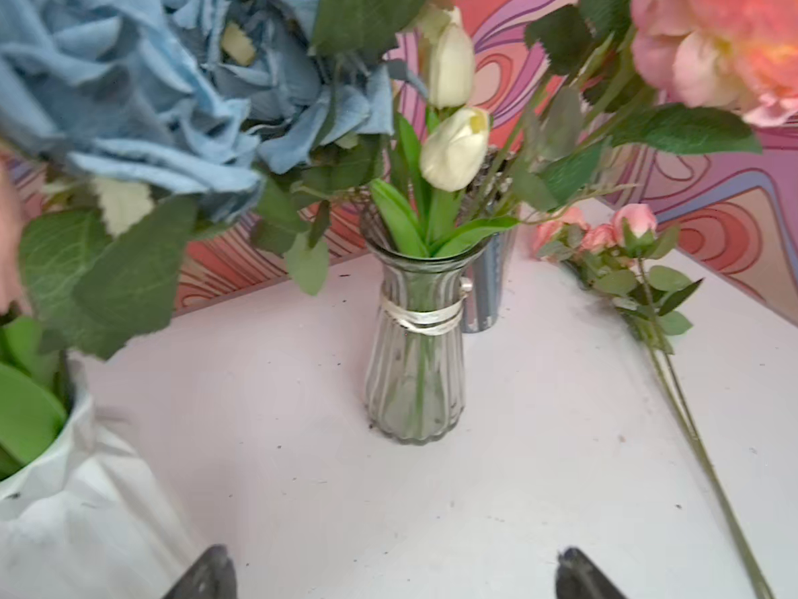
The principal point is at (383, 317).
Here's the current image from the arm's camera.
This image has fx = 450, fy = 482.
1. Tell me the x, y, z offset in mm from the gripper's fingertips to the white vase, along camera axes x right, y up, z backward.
(-123, -31, -83)
